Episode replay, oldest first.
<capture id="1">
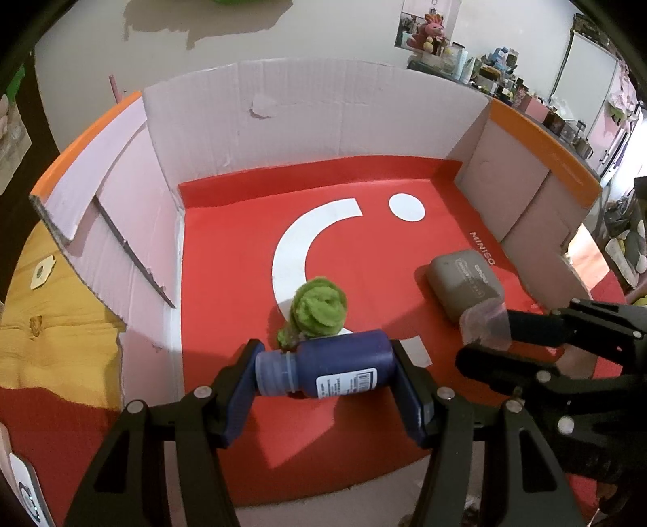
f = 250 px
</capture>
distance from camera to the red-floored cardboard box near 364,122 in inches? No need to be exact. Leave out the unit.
6
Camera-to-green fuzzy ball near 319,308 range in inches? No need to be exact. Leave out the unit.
4
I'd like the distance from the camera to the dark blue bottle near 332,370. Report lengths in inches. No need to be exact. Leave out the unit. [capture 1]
4
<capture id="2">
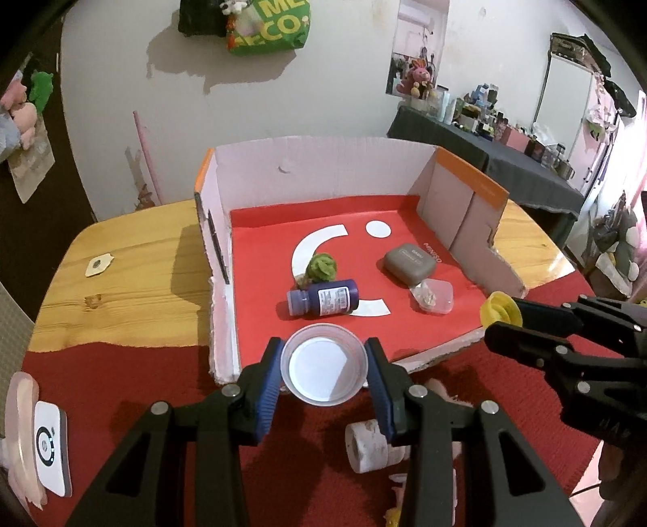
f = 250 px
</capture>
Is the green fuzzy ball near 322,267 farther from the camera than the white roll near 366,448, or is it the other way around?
green fuzzy ball
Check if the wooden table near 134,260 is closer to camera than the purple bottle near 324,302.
no
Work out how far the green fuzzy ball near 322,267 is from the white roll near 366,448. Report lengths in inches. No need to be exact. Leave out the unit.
6
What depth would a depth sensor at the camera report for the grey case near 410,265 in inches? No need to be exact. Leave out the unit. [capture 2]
9
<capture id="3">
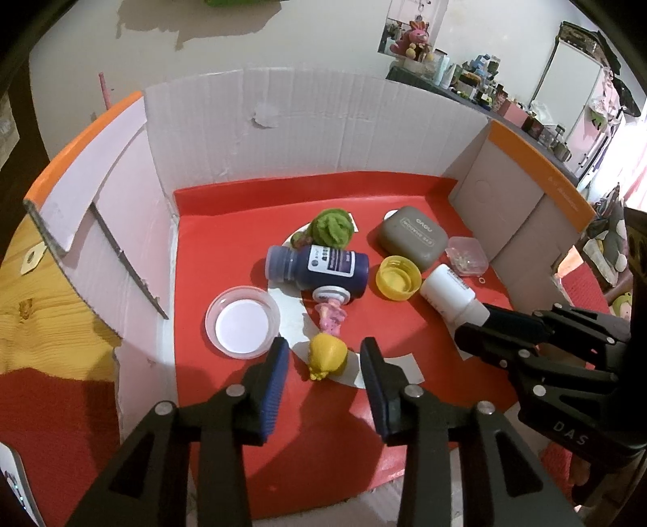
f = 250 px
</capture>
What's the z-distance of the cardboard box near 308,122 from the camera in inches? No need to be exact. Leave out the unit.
6
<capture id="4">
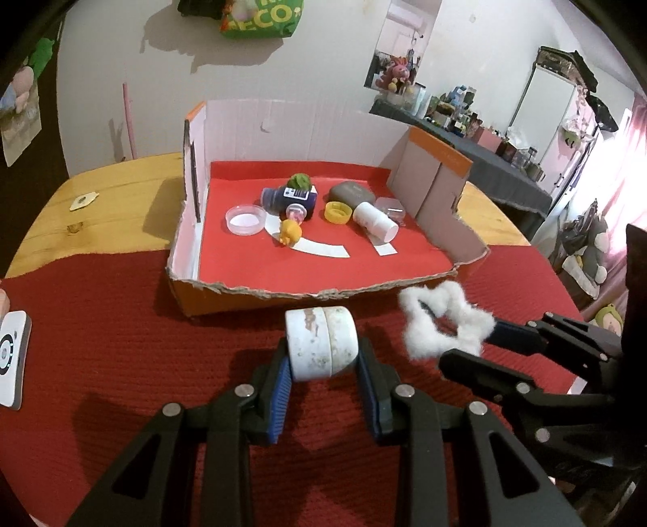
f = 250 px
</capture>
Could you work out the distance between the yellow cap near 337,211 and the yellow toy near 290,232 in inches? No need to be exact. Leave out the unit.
3
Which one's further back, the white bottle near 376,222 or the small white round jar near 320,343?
white bottle
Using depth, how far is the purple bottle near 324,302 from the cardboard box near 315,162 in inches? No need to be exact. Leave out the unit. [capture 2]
6
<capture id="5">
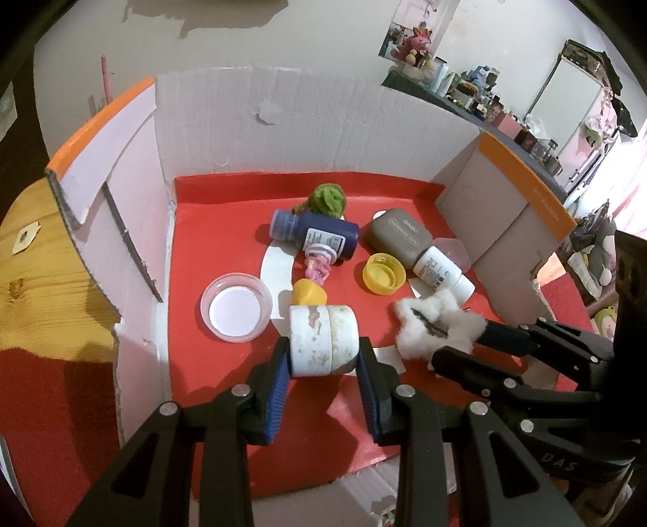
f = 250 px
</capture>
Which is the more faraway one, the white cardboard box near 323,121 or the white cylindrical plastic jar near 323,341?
white cardboard box
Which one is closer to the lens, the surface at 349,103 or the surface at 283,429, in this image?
surface at 283,429
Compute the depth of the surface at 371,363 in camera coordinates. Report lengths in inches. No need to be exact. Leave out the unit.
4
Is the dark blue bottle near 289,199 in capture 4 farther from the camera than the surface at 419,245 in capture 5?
yes
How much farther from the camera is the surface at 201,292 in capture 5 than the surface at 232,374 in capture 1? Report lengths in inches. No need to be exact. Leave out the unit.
2
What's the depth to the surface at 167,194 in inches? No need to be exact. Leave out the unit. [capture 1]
6
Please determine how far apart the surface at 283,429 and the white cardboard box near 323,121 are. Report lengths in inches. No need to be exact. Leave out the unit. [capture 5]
8
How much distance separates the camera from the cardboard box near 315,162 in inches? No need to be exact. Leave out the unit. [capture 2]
10
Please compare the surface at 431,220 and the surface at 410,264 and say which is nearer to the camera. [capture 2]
surface at 410,264
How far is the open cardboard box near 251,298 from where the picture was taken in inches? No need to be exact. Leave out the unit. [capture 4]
6
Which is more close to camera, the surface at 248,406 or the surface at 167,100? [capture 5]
surface at 248,406
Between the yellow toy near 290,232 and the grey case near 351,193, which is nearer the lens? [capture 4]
yellow toy
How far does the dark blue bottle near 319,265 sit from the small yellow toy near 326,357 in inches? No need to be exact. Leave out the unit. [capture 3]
2
